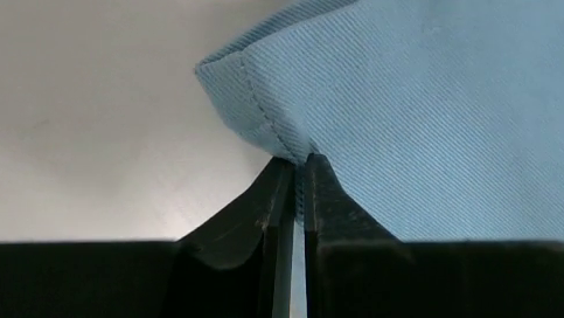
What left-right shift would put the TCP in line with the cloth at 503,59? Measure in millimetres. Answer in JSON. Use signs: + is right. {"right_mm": 73}
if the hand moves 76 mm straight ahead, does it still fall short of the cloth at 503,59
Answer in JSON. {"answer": false}
